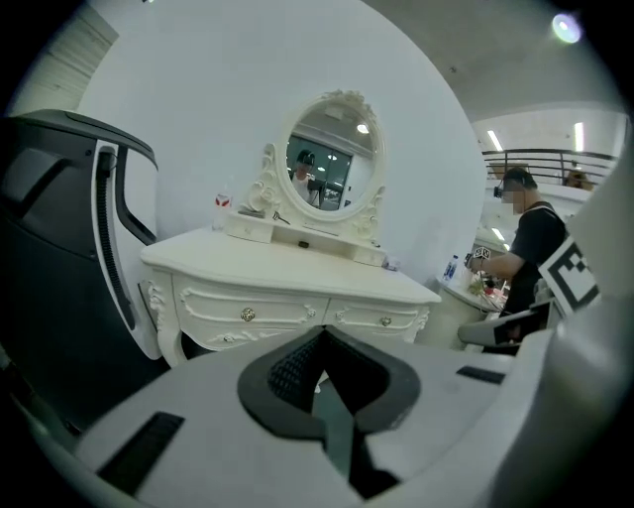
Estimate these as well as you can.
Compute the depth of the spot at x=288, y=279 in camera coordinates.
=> Approx. 34.8cm.
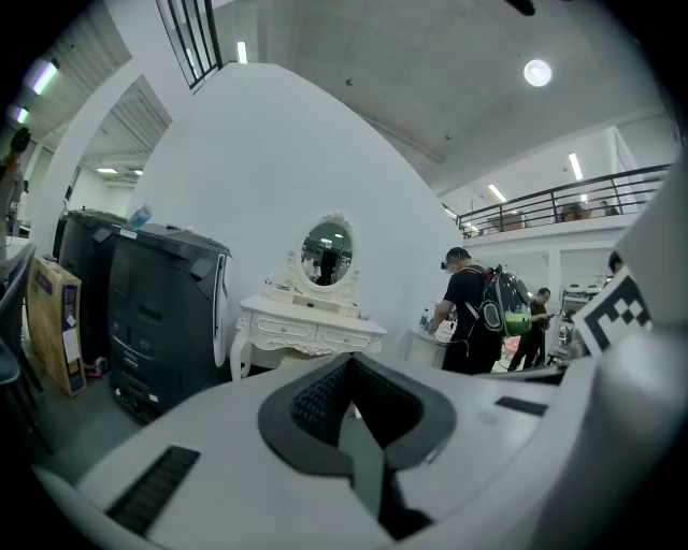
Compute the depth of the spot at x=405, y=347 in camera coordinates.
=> Approx. 159.6cm.
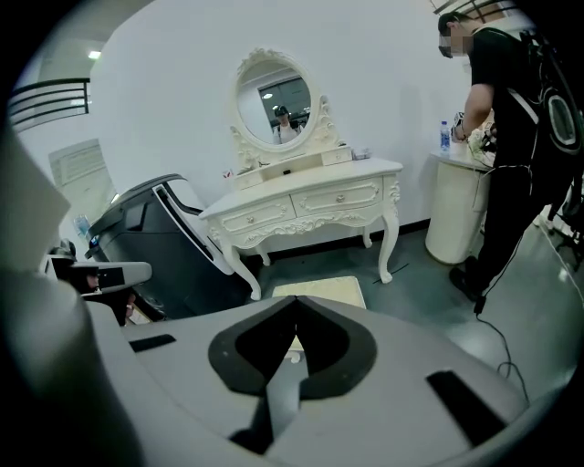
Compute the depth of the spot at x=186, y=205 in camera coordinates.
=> Approx. 71.4cm.
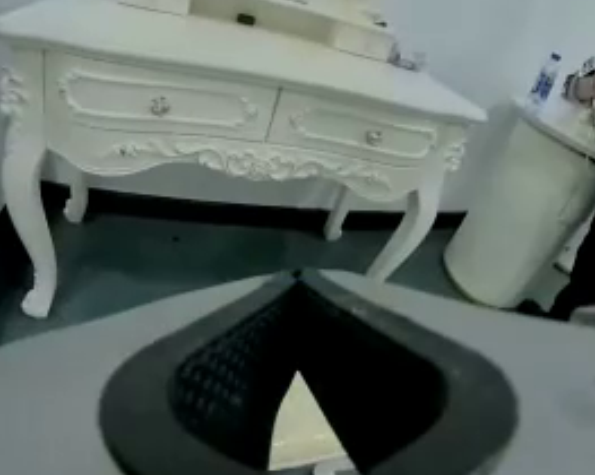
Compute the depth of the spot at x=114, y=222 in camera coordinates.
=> Approx. 114.1cm.
